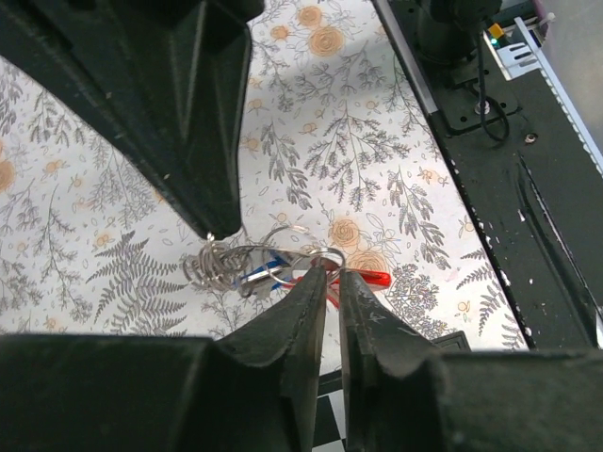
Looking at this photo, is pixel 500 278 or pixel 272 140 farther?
pixel 272 140

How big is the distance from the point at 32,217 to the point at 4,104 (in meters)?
0.16

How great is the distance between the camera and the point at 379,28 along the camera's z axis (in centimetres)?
44.0

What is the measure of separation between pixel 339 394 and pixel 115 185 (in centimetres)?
32.1

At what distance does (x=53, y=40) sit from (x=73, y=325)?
14.85 inches

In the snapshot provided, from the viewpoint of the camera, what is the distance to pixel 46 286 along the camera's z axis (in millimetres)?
440

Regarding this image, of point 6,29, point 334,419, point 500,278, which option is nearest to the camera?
point 6,29

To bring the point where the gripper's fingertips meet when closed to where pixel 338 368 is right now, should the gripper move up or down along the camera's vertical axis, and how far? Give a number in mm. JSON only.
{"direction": "down", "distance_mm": 105}

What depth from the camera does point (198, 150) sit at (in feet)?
0.46

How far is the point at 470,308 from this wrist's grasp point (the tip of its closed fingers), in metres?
0.24

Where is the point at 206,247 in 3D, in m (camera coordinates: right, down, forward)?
(-0.091, 0.021, 0.402)

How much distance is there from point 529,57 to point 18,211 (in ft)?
1.88

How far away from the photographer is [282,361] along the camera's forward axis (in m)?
0.07

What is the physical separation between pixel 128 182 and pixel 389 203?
281 millimetres

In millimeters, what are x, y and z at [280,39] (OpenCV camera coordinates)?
(-23, -212, 463)

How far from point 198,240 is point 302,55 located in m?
0.23

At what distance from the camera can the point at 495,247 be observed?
0.35 m

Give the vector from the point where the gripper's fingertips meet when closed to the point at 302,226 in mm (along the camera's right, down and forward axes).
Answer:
(-8, -20, 248)

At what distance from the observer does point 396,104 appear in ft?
1.35

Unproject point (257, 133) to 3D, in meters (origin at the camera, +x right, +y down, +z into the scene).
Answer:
(-0.045, -0.098, 0.436)

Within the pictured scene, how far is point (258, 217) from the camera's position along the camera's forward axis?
1.344ft

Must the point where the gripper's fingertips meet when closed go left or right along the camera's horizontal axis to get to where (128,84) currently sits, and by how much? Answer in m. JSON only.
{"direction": "left", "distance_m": 0.058}

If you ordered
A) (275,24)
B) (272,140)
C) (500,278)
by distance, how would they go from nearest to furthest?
1. (500,278)
2. (272,140)
3. (275,24)

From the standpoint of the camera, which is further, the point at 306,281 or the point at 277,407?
the point at 306,281

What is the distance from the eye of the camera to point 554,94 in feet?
1.23

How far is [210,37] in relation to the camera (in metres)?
0.15

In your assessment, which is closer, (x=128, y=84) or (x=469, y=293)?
(x=128, y=84)
